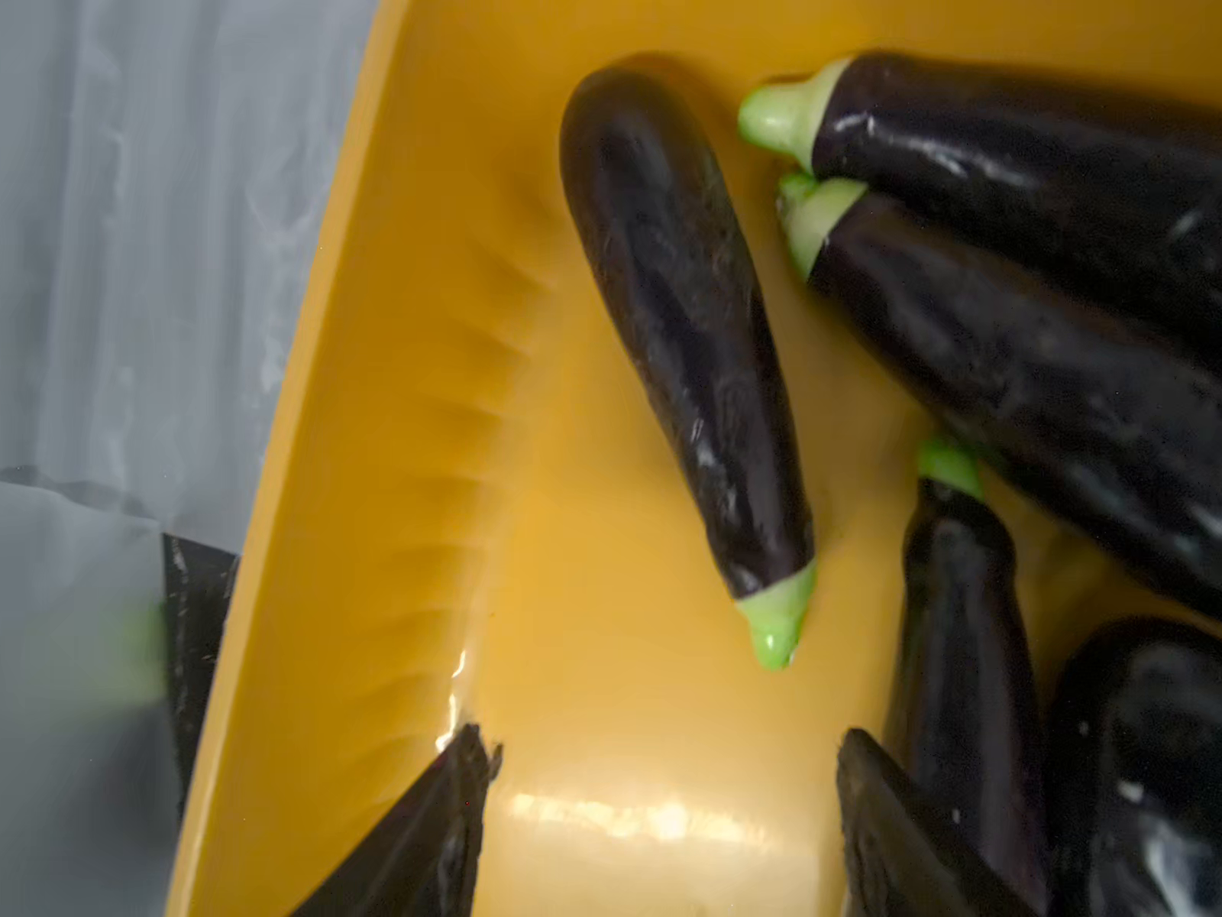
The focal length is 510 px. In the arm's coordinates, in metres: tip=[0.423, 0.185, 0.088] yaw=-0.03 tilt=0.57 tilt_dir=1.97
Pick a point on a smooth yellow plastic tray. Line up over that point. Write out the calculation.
Smooth yellow plastic tray: at (479, 568)
Spot straight below the gripper: (720, 652)
Offset right in the image: about -0.082 m
Offset up in the image: about 0.022 m
Image right, in the arm's axes = (cos(yaw), sin(yaw)) = (cos(-0.03), sin(-0.03)) = (1.000, -0.030)
Image up, in the arm's axes = (-sin(yaw), cos(yaw)) = (0.030, 1.000)
Move = offset right * image right + offset up * image up = -0.082 * (1.000, -0.030) + 0.022 * (0.030, 1.000) = (-0.081, 0.024) m
Target = tip + move = (0.423, 0.185) + (-0.081, 0.024) = (0.342, 0.209) m
Distance to move = sqrt((-0.081)^2 + 0.024^2) = 0.084 m
Lined up before the move (within 0.02 m)? 0.084 >= 0.02, so no
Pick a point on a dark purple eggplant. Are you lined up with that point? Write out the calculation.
Dark purple eggplant: at (667, 253)
Spot straight below the gripper: (720, 652)
Offset right in the image: about -0.006 m
Offset up in the image: about 0.097 m
Image right, in the arm's axes = (cos(yaw), sin(yaw)) = (cos(-0.03), sin(-0.03)) = (1.000, -0.030)
Image up, in the arm's axes = (-sin(yaw), cos(yaw)) = (0.030, 1.000)
Move = offset right * image right + offset up * image up = -0.006 * (1.000, -0.030) + 0.097 * (0.030, 1.000) = (-0.003, 0.097) m
Target = tip + move = (0.423, 0.185) + (-0.003, 0.097) = (0.420, 0.282) m
Distance to move = sqrt((-0.003)^2 + 0.097^2) = 0.097 m
Lined up (within 0.02 m)? 0.097 >= 0.02, so no
